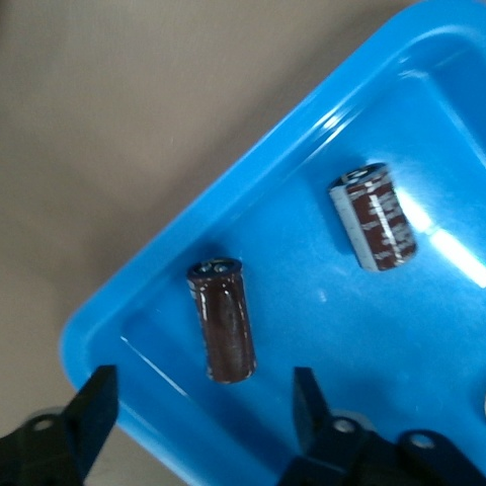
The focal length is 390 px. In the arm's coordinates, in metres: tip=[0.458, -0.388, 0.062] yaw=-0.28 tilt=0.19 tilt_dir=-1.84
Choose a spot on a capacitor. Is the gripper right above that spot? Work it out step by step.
Capacitor: at (222, 320)
Going straight down, the gripper lands at: (208, 345)
Error right in the picture ≈ 0.007 m
Error up in the picture ≈ 0.016 m
Picture right, in the arm's axes = (cos(yaw), sin(yaw)) = (cos(-0.28), sin(-0.28)) = (0.961, -0.276)
Picture up, in the arm's axes = (-sin(yaw), cos(yaw)) = (0.276, 0.961)
Move = error right × picture right + error up × picture up = 0.007 × (0.961, -0.276) + 0.016 × (0.276, 0.961) = (0.011, 0.013) m
New position = tip + move = (0.458, -0.388) + (0.011, 0.013) = (0.469, -0.375) m
Length of the move = √(0.011² + 0.013²) = 0.017 m
Lined up (within 0.02 m)? 0.017 < 0.02, so yes
